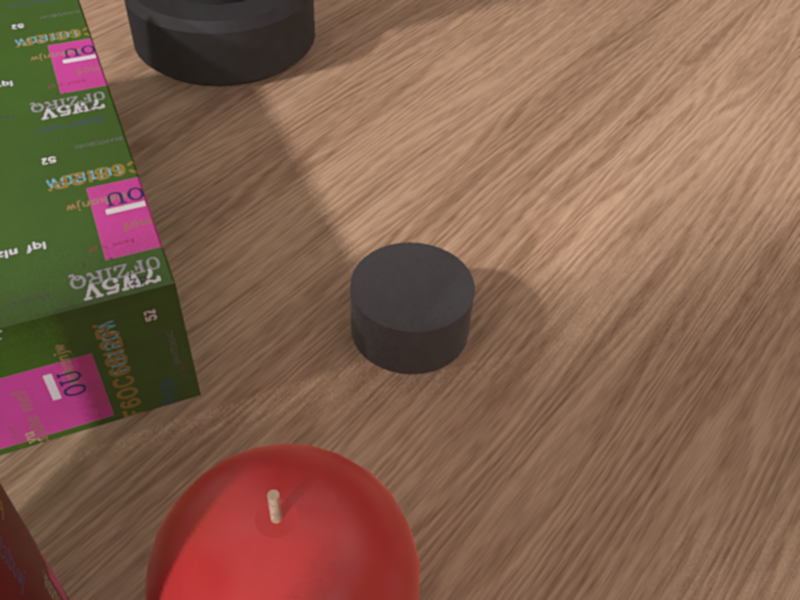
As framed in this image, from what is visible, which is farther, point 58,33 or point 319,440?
point 58,33

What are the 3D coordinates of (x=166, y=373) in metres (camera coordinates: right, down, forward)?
(-0.076, 0.024, 0.273)

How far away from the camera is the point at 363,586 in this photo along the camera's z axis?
0.613 ft

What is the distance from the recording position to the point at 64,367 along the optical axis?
9.96 inches

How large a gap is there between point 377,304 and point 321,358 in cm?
3.1

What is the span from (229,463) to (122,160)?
128 mm

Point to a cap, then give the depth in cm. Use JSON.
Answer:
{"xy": [411, 307], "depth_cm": 28.8}

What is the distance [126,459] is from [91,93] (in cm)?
13.7

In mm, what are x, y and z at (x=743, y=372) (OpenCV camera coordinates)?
(124, 26, 304)

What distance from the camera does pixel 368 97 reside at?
41.6 centimetres

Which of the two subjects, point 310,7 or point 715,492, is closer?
point 715,492

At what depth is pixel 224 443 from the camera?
275 millimetres

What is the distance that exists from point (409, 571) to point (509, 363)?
117mm

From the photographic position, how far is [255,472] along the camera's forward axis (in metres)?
0.199

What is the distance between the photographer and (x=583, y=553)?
0.253 m

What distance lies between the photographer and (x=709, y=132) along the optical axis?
0.406 m

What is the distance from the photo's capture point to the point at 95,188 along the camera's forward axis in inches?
10.79

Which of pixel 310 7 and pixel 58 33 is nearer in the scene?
pixel 58 33
